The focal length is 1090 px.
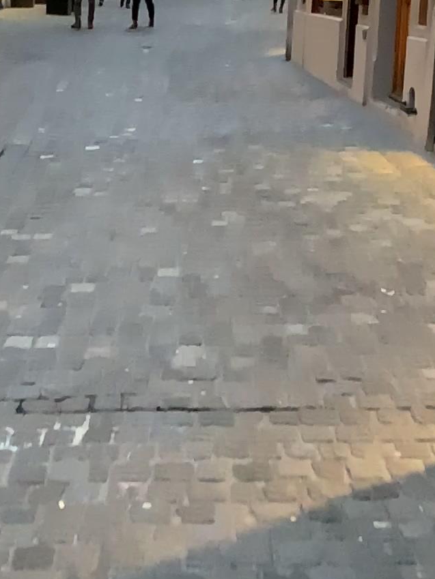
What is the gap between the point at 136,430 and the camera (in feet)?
9.84

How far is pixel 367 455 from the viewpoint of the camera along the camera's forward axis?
2872mm

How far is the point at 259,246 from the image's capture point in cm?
477

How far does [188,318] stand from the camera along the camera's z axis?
3.90 metres

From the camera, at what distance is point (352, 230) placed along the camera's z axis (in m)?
5.03

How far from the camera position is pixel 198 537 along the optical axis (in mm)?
2462

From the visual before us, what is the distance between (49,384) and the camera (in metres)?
3.31

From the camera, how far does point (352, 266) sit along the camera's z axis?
4.50 meters

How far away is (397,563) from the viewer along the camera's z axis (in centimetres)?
238
